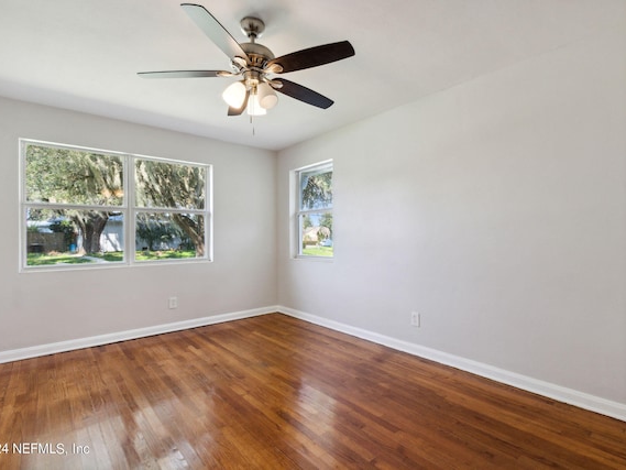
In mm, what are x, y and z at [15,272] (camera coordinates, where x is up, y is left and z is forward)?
(-355, 2805, 3073)

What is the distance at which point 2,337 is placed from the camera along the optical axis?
9.84 feet

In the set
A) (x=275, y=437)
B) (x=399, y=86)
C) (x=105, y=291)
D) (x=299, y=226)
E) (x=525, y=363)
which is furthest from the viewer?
(x=299, y=226)

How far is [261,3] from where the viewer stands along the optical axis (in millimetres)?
1805

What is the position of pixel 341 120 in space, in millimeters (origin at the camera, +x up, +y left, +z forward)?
(1300, -330, 3607)

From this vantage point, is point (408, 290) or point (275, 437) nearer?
point (275, 437)

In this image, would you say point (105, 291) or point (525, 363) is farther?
point (105, 291)

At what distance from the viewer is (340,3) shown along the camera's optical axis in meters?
1.81

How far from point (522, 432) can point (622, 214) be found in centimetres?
148

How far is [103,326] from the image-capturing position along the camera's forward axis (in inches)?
137

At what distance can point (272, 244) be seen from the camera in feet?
16.1

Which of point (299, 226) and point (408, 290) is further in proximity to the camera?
point (299, 226)

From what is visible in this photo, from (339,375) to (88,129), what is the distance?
3.57 metres

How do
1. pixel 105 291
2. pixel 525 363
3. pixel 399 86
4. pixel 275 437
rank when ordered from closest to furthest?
1. pixel 275 437
2. pixel 525 363
3. pixel 399 86
4. pixel 105 291

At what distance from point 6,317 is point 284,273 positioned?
119 inches

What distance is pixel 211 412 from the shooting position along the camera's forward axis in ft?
6.89

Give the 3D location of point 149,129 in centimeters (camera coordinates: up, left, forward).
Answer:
(125, 194, 383)

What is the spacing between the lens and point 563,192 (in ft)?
7.16

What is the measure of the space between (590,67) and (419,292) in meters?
2.09

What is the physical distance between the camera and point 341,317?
3.87 metres

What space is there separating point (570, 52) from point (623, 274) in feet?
5.00

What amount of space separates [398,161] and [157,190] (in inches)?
114

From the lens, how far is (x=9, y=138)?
10.0 ft
